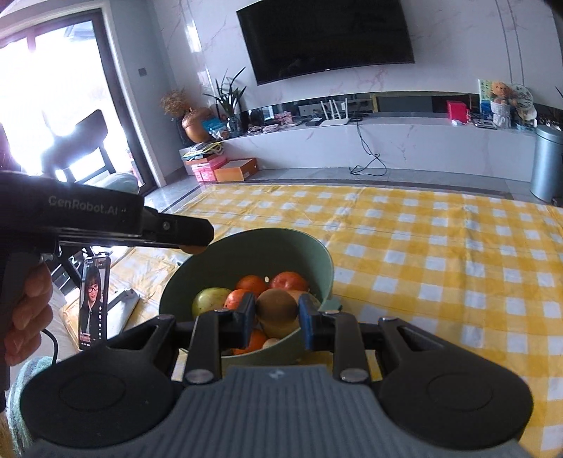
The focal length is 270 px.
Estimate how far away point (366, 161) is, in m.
1.63
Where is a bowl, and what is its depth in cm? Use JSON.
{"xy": [268, 252], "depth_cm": 35.4}
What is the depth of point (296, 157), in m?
1.89
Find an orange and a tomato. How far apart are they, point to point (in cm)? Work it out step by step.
Orange: pixel (259, 338), depth ≈ 25.1 cm
Tomato: pixel (286, 280), depth ≈ 31.3 cm
Difference across the image ≈ 5.7 cm
Depth difference = 31.3 - 25.1 = 6.2 cm
Straight-line distance = √(difference across the image² + depth difference²) = √(5.7² + 6.2²) = 8.4 cm
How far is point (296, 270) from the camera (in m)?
0.34
